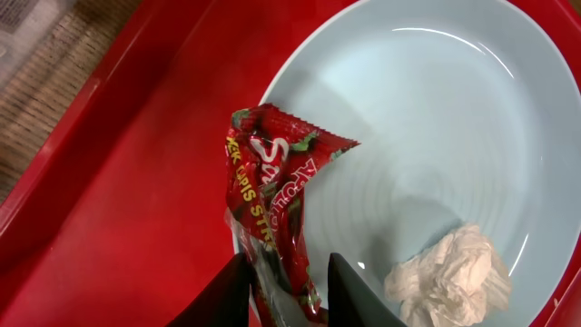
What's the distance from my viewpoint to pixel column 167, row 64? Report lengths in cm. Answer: 11.5 centimetres
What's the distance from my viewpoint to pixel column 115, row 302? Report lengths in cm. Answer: 12.1 centimetres
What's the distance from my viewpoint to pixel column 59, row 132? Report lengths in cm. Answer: 9.7 centimetres
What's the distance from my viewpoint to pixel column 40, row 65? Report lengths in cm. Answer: 10.7 centimetres
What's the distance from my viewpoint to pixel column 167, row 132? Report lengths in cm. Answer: 11.9 centimetres
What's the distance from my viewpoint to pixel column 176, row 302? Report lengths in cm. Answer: 12.8 centimetres
